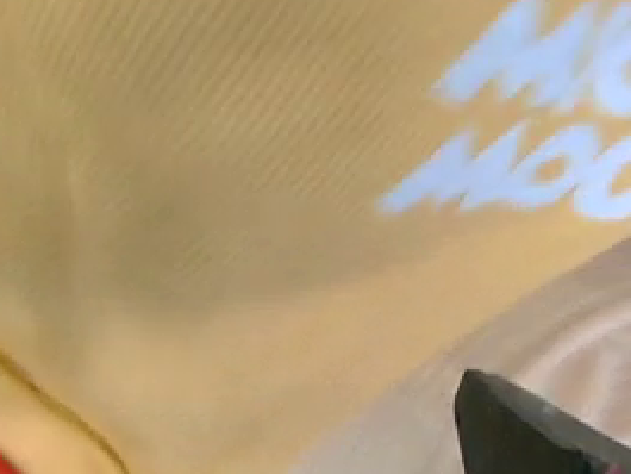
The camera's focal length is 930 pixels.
(1) Is point <217, 432> at a shallower depth than point <132, 248>? Answer yes or no.
Solution: No.
(2) Judging from the image, how far is point <294, 315> from point <375, 448>? [metres] Round it. Number only.
Solution: 0.16
(3) dist point <132, 248> to point <217, 432>? [metres] Round it. Number only.
Solution: 0.08
(4) What distance separates point <301, 289> from the camera? [metres] Round it. Number only.
Solution: 0.21
